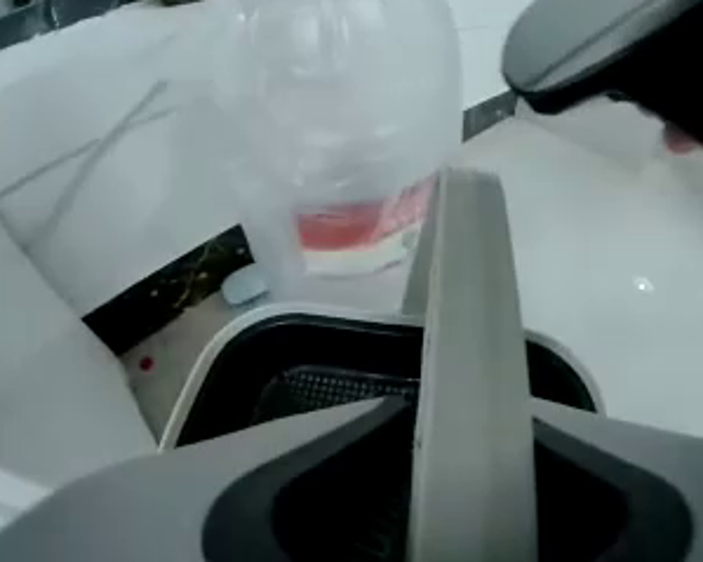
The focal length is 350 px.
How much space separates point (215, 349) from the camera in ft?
0.866

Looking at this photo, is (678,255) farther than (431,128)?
Yes

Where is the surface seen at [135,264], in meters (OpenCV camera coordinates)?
(-0.289, -0.015, 0.462)

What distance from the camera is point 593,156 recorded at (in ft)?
2.495

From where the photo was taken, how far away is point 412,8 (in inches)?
8.75

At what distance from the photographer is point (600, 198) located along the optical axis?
25.54 inches

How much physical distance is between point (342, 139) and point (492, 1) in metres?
0.688

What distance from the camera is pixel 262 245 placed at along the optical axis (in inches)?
15.06

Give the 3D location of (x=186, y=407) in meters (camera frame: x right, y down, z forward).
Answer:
(-0.114, 0.087, 0.242)

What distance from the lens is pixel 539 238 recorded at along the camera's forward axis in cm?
58.9

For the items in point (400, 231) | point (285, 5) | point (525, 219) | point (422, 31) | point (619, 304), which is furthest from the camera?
point (525, 219)

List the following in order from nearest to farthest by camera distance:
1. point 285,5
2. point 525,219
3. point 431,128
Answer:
1. point 285,5
2. point 431,128
3. point 525,219

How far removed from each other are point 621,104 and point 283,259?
2.912ft

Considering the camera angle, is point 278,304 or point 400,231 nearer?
point 278,304

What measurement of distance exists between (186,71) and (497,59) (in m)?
0.724

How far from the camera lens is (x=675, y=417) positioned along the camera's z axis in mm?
352

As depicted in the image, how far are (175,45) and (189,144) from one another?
118mm

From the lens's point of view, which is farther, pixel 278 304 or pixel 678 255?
pixel 678 255

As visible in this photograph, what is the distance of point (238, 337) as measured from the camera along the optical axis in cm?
27.1

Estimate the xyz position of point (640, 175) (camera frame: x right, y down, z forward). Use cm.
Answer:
(74.4, -26.3, 69.5)

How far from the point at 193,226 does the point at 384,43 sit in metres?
0.370

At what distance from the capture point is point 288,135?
251mm

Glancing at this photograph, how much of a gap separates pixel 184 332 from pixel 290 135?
0.402m
